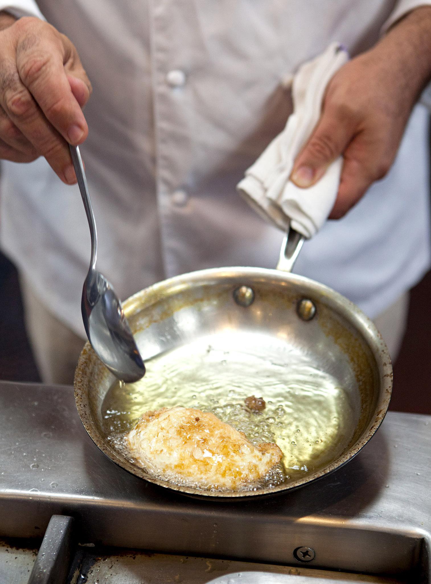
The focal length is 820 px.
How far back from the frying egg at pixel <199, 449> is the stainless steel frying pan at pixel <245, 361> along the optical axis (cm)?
9.3 cm.
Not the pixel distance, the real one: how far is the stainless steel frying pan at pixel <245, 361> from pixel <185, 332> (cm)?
5.8 cm.
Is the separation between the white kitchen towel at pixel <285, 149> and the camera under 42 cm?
No.
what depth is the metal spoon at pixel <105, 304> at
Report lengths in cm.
55.9 cm.
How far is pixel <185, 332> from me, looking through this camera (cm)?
62.1 cm.
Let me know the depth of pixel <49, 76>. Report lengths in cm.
52.7 cm.
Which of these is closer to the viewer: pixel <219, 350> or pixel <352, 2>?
Pixel <219, 350>.
